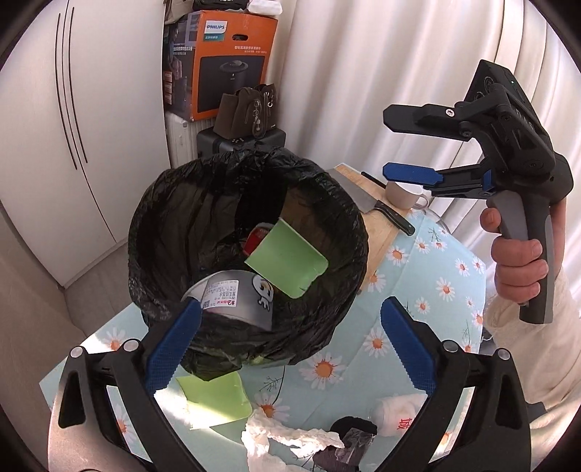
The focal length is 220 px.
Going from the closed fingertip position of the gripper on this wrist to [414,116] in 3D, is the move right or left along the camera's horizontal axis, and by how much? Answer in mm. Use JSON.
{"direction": "right", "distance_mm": 71}

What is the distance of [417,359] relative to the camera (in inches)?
2.66

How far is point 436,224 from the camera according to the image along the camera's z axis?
581 mm

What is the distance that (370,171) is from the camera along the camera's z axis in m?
0.917

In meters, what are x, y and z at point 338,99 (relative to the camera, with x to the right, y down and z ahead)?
(0.208, -0.584, 0.813)

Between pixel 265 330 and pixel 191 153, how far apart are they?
1.117m

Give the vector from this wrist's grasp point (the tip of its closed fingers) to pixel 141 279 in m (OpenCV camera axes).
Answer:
(-0.113, -0.002, 0.010)

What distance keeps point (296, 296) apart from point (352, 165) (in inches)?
34.37

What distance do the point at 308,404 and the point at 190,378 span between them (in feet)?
0.531

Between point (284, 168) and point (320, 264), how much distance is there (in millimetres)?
131

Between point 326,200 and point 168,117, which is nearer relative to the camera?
point 326,200

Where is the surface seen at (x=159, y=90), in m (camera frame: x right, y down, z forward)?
(-0.646, -0.721, 0.790)

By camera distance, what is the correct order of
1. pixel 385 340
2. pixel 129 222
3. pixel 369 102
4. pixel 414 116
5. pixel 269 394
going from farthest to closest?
pixel 129 222 > pixel 369 102 > pixel 385 340 > pixel 269 394 > pixel 414 116

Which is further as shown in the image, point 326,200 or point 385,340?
point 385,340

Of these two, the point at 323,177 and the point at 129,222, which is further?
the point at 129,222

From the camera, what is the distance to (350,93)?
780mm

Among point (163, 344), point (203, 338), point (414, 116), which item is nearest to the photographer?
point (163, 344)

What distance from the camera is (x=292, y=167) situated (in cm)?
27.8

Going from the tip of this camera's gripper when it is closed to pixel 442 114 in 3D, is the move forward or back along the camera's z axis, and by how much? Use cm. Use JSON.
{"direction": "back", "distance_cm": 4.5}

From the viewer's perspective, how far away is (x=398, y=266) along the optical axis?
1.446 feet

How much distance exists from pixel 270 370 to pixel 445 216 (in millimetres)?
929

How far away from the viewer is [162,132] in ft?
3.189

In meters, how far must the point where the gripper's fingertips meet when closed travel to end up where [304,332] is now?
0.041

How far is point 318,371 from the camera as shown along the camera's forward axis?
0.280 m

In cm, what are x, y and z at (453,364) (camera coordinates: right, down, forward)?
(5.7, 4.5, 5.2)

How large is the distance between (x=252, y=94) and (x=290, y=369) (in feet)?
3.004

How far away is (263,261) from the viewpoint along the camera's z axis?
0.276 metres
